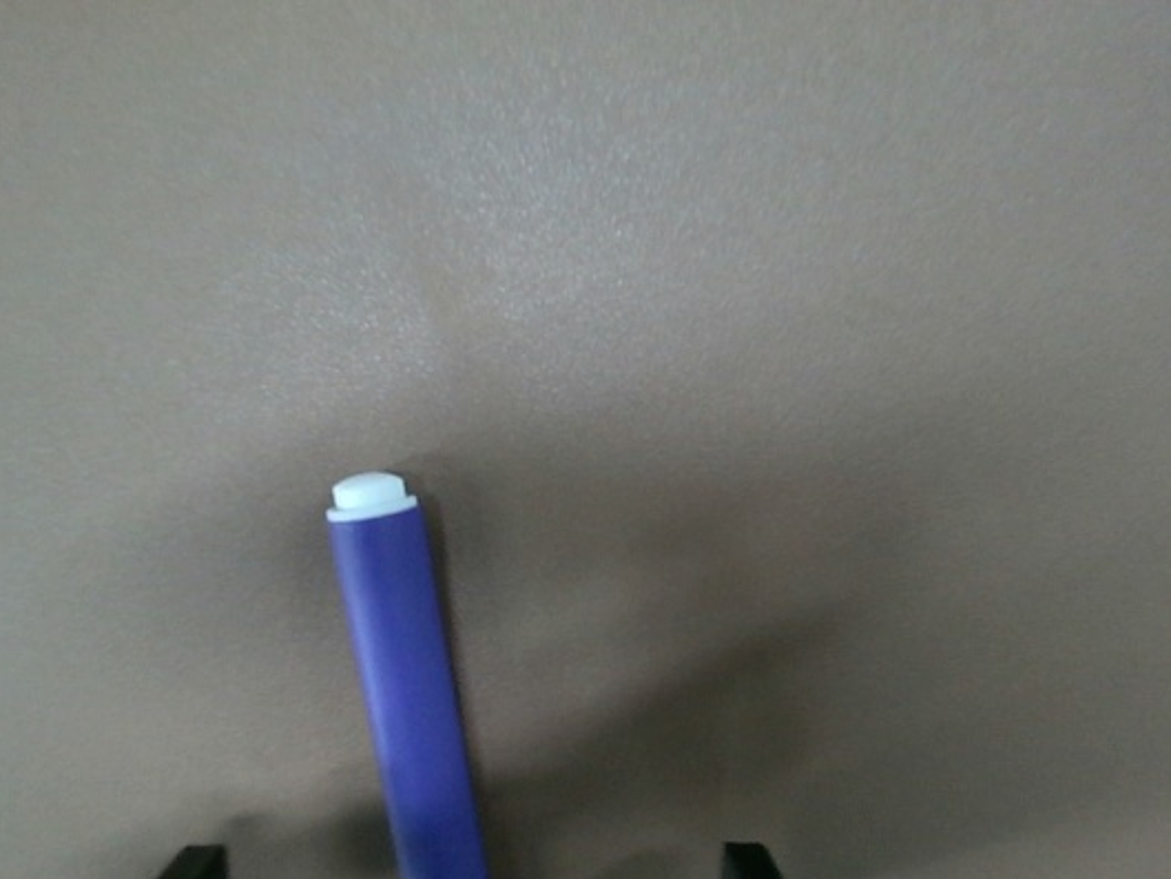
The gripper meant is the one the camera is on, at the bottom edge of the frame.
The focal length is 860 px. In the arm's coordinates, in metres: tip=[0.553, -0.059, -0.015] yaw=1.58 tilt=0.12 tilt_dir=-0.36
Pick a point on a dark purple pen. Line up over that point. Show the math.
Dark purple pen: pixel (408, 749)
Going straight down, the gripper lands at: (475, 865)
Gap right in the picture ≈ -0.008 m
Gap up in the picture ≈ 0.032 m
Picture right, in the arm's axes = (cos(yaw), sin(yaw)) = (cos(1.58), sin(1.58)) = (-0.009, 1.000)
Picture up, in the arm's axes = (-sin(yaw), cos(yaw)) = (-1.000, -0.009)
Move = gap right * picture right + gap up * picture up = -0.008 * (-0.009, 1.000) + 0.032 * (-1.000, -0.009) = (-0.032, -0.008) m
New position = tip + move = (0.553, -0.059) + (-0.032, -0.008) = (0.521, -0.067) m
Length of the move = sqrt((-0.032)^2 + (-0.008)^2) = 0.033 m
Lined up to begin with (within 0.02 m)? 0.033 >= 0.02, so no
